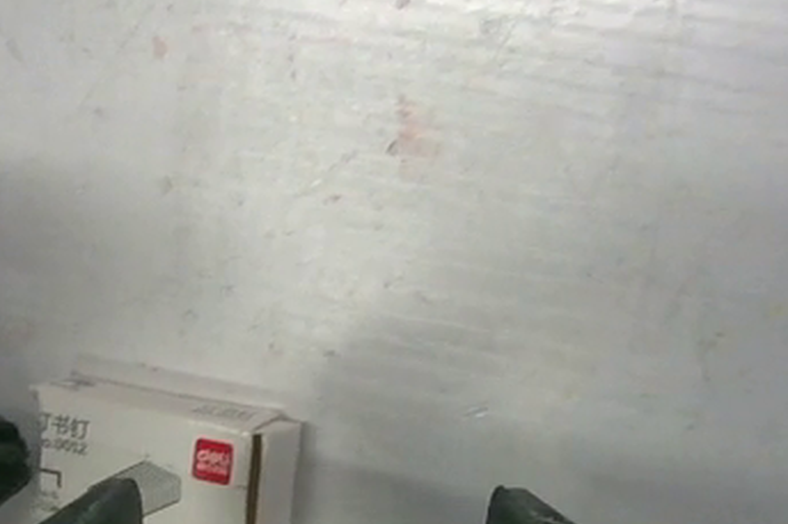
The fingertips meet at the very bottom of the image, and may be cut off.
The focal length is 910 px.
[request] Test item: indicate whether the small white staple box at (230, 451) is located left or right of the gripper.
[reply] left
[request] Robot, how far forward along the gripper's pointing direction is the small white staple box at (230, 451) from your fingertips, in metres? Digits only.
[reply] 0.023
